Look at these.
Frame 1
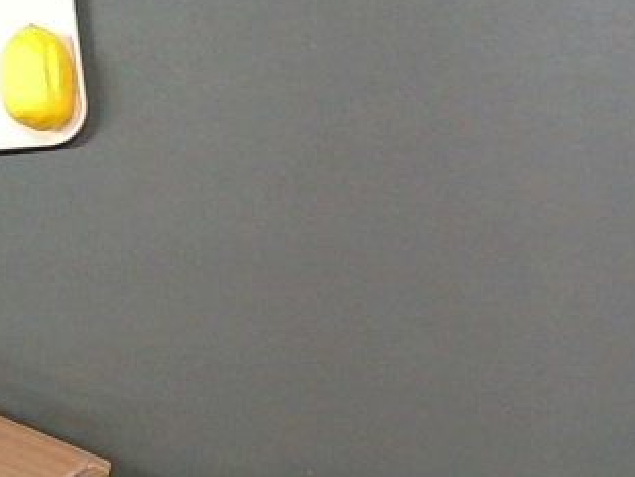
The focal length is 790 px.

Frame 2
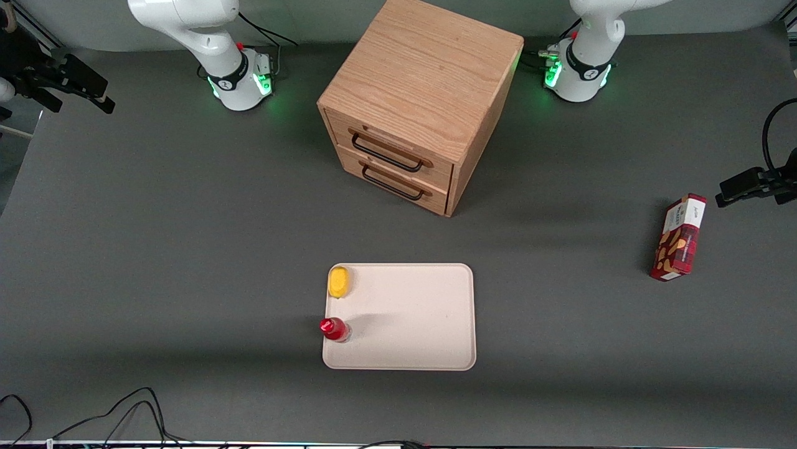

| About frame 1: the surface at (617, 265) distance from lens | 64.2 cm. |
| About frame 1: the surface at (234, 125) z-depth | 68.3 cm. |
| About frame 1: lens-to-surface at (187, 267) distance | 70.0 cm. |
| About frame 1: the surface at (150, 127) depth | 69.4 cm. |
